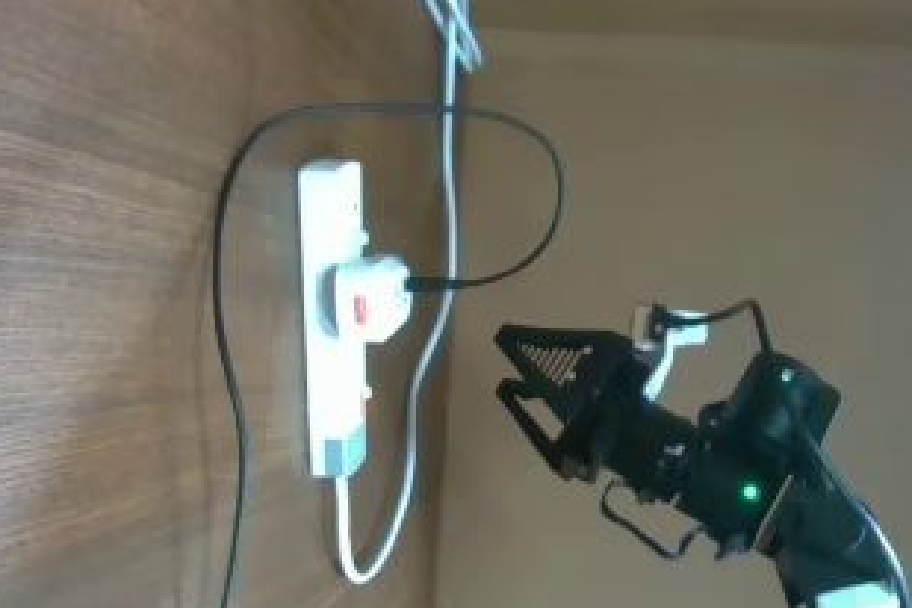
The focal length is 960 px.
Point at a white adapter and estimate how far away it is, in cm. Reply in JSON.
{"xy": [355, 299], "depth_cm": 58.2}
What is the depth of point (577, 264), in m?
0.980
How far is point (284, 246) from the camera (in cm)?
55.2
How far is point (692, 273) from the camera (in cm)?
97.1
